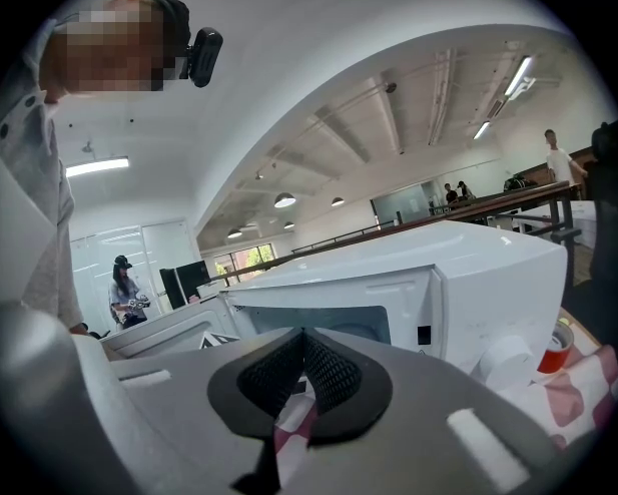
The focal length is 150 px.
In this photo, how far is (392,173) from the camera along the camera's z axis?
4234 millimetres

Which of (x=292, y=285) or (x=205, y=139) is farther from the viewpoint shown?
(x=205, y=139)

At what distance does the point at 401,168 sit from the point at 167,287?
5.90 m

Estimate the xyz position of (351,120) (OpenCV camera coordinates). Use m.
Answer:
(0.978, -2.903, 2.816)

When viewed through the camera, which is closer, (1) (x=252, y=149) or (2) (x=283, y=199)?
(1) (x=252, y=149)

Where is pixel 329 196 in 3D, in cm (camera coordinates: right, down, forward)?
(72.8, -182.9, 529.2)

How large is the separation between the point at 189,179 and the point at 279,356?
384.5 cm

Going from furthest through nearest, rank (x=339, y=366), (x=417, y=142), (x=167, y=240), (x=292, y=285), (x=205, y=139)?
(x=417, y=142)
(x=167, y=240)
(x=205, y=139)
(x=292, y=285)
(x=339, y=366)

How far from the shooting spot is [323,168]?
4543 millimetres

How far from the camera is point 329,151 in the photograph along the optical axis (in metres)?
3.80

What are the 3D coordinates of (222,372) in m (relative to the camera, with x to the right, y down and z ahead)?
(-0.039, 0.057, 0.051)

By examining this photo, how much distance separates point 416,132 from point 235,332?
5.55 meters

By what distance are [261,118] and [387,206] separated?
450.1 centimetres

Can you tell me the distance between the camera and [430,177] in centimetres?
365.7

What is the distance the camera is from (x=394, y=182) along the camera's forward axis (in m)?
4.26

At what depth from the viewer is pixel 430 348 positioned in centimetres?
9.7

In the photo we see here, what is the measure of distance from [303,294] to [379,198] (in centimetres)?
529.1

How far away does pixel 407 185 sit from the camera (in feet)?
13.39

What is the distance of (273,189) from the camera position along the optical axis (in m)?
4.17

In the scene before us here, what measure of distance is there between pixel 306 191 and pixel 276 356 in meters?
5.33

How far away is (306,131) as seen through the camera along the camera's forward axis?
2851 mm

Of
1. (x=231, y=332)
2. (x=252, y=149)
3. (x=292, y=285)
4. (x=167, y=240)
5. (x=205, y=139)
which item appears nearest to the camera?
(x=292, y=285)

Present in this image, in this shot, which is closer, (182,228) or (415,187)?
(182,228)
